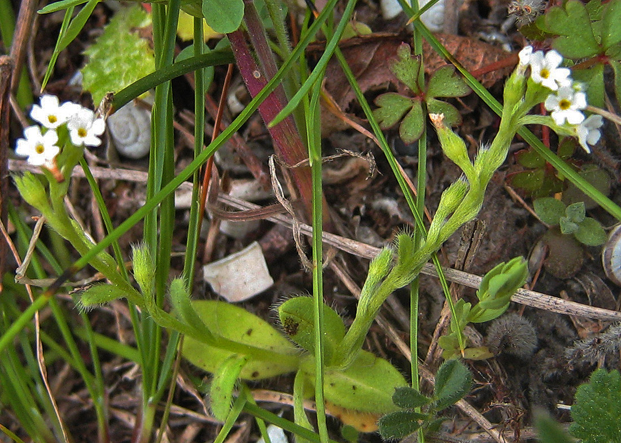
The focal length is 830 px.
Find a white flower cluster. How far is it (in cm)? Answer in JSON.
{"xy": [561, 94], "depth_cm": 10.5}
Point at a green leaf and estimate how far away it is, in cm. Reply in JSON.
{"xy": [238, 334], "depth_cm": 12.9}
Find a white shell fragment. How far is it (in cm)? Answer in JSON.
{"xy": [239, 274], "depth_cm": 13.7}
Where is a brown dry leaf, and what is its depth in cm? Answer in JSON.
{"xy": [385, 50], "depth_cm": 13.7}
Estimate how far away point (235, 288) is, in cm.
13.7
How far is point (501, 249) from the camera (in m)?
0.130
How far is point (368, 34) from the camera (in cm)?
13.7
